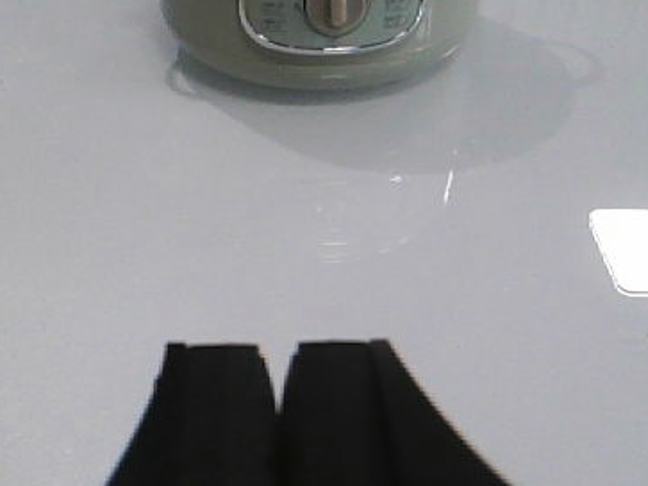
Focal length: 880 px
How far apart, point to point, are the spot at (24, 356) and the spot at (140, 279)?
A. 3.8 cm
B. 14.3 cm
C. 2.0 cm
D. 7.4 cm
D
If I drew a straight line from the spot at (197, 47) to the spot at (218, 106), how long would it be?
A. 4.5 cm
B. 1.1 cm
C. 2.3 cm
A
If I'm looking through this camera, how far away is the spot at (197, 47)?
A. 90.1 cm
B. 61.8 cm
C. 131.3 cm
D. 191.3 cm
B
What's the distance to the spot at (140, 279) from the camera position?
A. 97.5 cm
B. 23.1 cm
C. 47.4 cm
C
